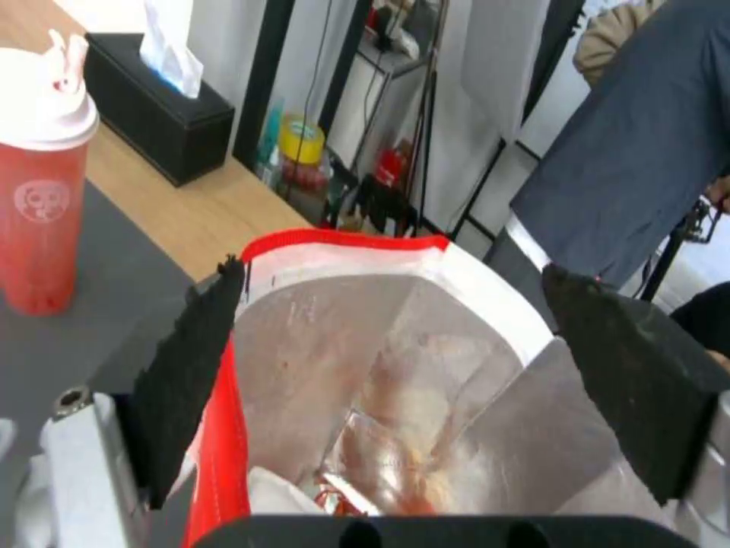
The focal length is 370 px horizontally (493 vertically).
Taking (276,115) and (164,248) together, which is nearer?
(164,248)

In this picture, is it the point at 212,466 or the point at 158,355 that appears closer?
the point at 158,355

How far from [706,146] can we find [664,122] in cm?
8.1

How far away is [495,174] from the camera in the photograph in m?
2.58

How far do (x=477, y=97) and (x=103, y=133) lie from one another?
154.7cm

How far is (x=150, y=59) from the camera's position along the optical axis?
60.4 centimetres

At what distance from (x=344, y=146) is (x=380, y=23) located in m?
0.49

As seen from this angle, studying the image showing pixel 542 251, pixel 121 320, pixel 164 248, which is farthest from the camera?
pixel 542 251

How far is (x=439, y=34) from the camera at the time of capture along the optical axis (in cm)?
232.5

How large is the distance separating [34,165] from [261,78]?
0.58 metres

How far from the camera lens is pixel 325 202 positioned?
1.07 metres

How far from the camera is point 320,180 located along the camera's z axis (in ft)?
3.39

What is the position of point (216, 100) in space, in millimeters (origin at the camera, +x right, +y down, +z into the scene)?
(-265, -229, 654)

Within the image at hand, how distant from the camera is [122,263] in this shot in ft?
1.60

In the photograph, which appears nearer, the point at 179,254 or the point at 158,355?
the point at 158,355

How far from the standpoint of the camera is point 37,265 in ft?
1.19

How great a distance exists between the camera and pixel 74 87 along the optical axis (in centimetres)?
32.0

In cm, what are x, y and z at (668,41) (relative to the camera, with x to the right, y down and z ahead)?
(63.5, -36.3, 76.4)

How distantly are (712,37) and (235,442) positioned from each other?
0.98m

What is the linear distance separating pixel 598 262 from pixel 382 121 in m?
1.30

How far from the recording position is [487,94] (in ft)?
5.42

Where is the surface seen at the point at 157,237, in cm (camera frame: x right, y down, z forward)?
(-30.9, -4.0, 54.7)

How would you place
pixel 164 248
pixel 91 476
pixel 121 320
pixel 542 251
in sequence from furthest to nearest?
pixel 542 251
pixel 164 248
pixel 121 320
pixel 91 476
